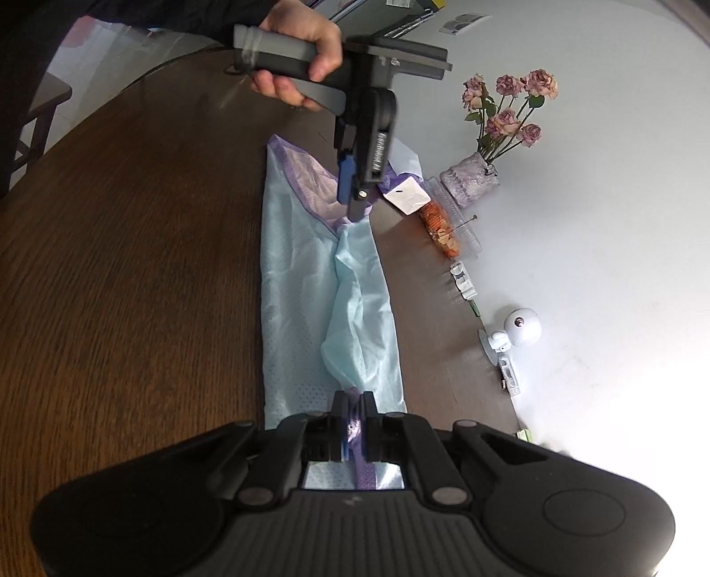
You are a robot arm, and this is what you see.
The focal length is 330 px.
Prompt: From the camera, how far is the spot at pixel (322,195) (cm)? Round it. Just the number.
Response: 36

Prompt: In this picture, how far from the camera is the spot at pixel (150,164) (cm)? Round it. Just the number.
Response: 17

Prompt: Find the distance between the spot at pixel (225,191) and the camera. Use cm. Round it. Just the number.
Response: 23

